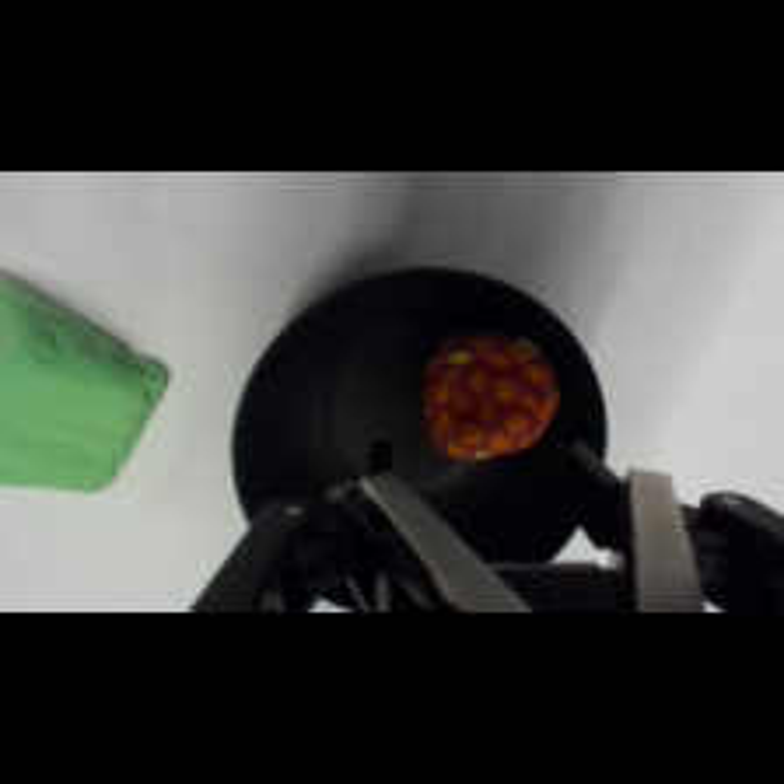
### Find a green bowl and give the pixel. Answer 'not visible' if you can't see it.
not visible

### How far from the camera would you say the black bowl at pixel x=299, y=393 is? Answer 'not visible' if you can't see it.
221mm

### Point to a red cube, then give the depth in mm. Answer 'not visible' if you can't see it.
not visible

